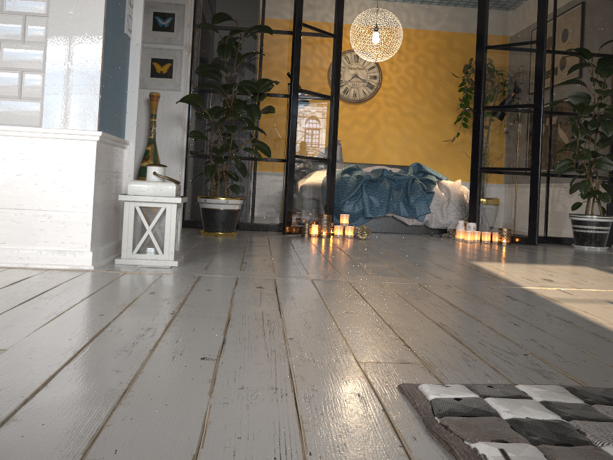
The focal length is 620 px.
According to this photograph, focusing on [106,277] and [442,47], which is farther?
[442,47]

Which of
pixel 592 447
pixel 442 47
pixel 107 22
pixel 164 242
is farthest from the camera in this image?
pixel 442 47

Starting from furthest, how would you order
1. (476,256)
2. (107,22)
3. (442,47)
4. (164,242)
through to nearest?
(442,47), (476,256), (164,242), (107,22)

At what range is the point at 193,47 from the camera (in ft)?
17.6

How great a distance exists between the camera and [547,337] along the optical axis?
1.81 m

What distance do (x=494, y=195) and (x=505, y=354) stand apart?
4153 mm

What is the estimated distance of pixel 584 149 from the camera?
5.02 m

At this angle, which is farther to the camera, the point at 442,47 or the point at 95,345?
the point at 442,47

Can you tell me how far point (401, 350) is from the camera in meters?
1.59

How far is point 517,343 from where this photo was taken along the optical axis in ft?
5.65

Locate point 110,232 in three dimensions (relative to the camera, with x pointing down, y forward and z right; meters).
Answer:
(0.01, 3.06, -0.96)

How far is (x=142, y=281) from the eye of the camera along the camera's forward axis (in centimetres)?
247

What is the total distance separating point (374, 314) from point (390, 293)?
18.1 inches

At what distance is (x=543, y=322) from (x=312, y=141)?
3496 millimetres

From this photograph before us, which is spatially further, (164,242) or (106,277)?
(164,242)

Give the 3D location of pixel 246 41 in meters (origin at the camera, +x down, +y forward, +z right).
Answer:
(-1.68, 5.42, -0.53)

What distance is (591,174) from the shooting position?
17.6ft

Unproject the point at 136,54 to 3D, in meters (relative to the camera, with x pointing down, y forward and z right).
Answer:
(-0.92, 3.21, -0.89)

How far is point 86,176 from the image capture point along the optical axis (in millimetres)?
2688

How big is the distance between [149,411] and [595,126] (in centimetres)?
494

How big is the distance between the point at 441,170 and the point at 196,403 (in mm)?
7549

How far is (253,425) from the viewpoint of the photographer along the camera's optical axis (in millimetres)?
1054

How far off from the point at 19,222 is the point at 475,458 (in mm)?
2324
